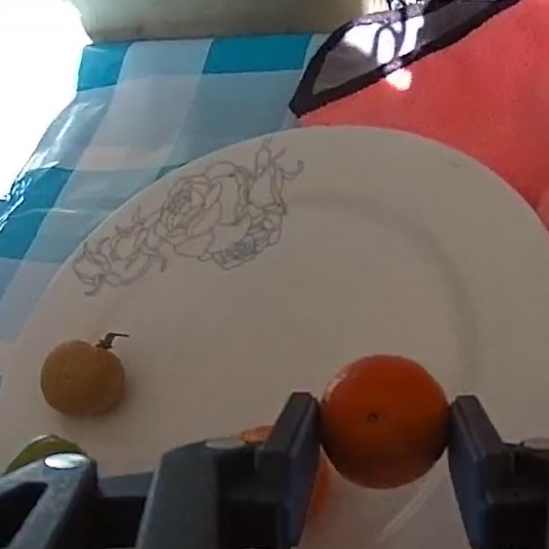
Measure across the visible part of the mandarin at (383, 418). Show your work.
Actual span ≈ 2.7 cm
Edge pixels: (383, 355), (383, 489)
Span in pixels = 489 - 355 = 134 px
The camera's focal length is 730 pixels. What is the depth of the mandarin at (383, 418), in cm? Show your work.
Distance = focal length * actual span / span in pixels = 730 * 2.7 / 134 = 14.7 cm
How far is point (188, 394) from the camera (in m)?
0.24
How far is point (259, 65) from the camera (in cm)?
35.1
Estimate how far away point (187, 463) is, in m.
0.09
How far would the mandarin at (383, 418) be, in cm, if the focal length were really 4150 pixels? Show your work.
Distance = focal length * actual span / span in pixels = 4150 * 2.7 / 134 = 83.6 cm
